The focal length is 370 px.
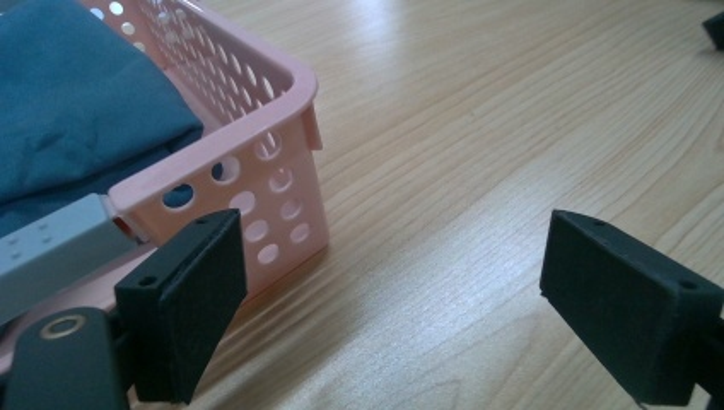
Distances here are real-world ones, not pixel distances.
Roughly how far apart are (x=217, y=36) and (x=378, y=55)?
0.531 ft

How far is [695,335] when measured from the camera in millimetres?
60

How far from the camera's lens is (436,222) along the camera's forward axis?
17.6cm

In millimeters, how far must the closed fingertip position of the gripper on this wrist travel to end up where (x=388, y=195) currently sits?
79

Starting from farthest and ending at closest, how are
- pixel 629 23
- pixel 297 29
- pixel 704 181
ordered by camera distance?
1. pixel 297 29
2. pixel 629 23
3. pixel 704 181

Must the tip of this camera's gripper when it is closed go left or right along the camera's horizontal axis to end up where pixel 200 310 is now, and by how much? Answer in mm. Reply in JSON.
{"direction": "left", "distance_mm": 41}

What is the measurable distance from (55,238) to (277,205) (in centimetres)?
6.4

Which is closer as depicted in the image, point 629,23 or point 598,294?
point 598,294

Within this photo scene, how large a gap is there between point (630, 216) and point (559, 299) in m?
0.107

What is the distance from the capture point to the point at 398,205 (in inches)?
7.30

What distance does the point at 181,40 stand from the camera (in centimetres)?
22.3

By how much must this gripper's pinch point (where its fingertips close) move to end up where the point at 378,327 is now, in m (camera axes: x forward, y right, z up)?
(0.032, -0.003, -0.040)

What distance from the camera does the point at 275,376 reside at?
0.137 m

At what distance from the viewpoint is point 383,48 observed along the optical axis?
302 millimetres

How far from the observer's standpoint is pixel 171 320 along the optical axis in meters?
0.063

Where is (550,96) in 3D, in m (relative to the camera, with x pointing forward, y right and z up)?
(0.231, 0.118, 0.068)

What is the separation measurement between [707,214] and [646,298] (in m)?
0.140

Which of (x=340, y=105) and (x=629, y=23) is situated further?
(x=629, y=23)

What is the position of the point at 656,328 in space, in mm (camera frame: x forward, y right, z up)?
(62, 50, -21)

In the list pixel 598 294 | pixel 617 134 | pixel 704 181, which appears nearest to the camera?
pixel 598 294

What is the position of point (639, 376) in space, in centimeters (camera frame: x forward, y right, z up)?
(6.6, 5.0, -3.1)

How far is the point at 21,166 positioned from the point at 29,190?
1.1 cm

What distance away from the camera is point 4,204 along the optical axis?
148mm

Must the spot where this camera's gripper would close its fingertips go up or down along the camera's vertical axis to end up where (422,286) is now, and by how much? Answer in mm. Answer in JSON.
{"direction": "down", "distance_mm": 26}

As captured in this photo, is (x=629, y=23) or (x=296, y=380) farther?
(x=629, y=23)

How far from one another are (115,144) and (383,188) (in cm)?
12.7

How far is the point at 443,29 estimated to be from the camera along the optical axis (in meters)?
0.312
